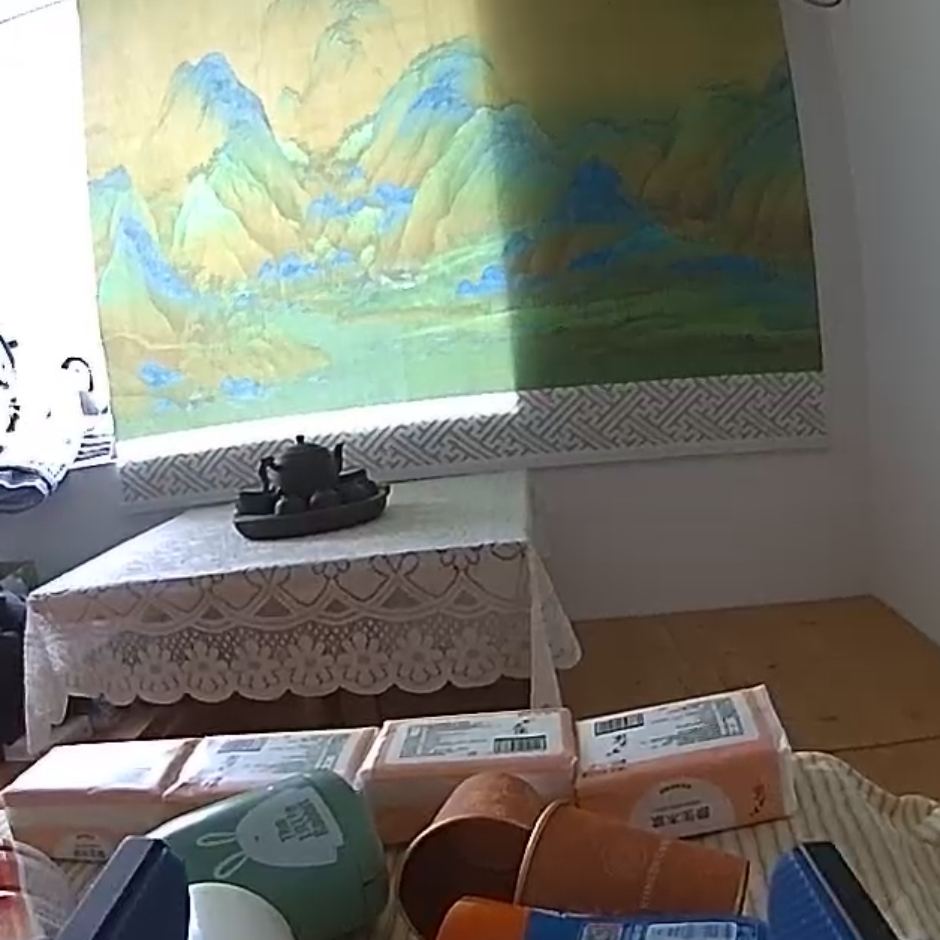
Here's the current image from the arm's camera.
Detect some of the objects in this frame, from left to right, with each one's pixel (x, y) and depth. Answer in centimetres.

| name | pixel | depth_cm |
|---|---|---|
| black teapot | [303, 473] | 140.9 |
| white lace tablecloth | [451, 586] | 116.0 |
| brown cup | [577, 859] | 35.4 |

